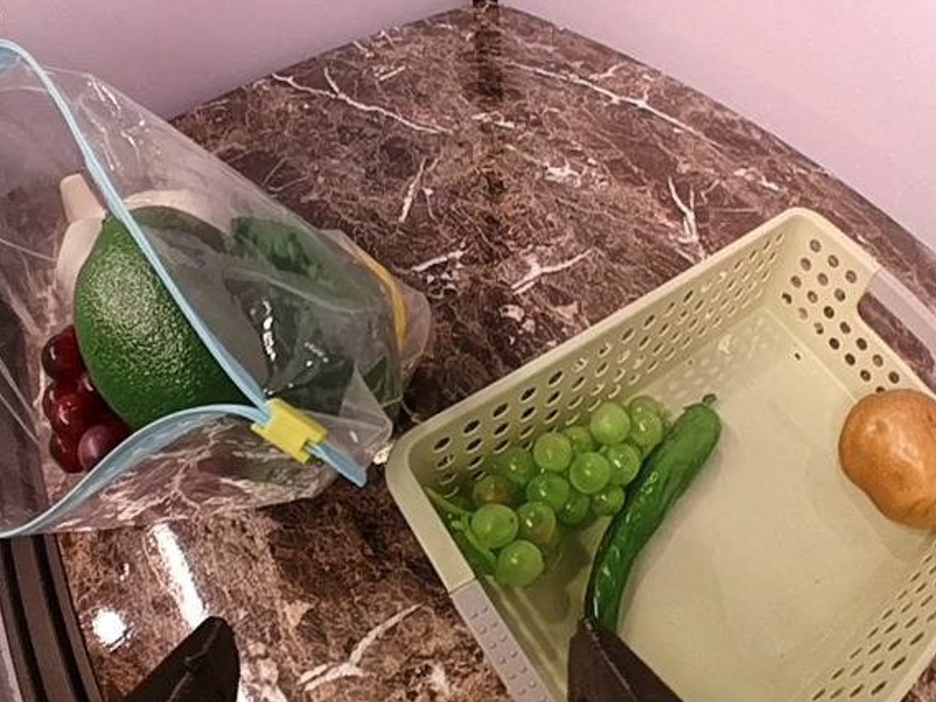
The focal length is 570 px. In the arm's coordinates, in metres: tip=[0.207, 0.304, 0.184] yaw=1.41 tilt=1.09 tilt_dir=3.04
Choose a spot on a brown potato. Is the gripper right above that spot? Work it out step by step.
Brown potato: pixel (890, 445)
Where the gripper would land: (446, 698)
Offset right in the picture ≈ 0.241 m
Offset up in the picture ≈ 0.081 m
Picture right, in the arm's axes = (cos(yaw), sin(yaw)) = (cos(1.41), sin(1.41)) = (0.160, 0.987)
Picture up, in the arm's axes = (-sin(yaw), cos(yaw)) = (-0.987, 0.160)
Move = offset right · picture right + offset up · picture up = 0.241 · (0.160, 0.987) + 0.081 · (-0.987, 0.160) = (-0.041, 0.251) m
New position = tip + move = (0.207, 0.304) + (-0.041, 0.251) = (0.166, 0.555) m
Distance to move = √((-0.041)² + 0.251²) = 0.254 m
Lined up (within 0.02 m)? 0.254 ≥ 0.02, so no
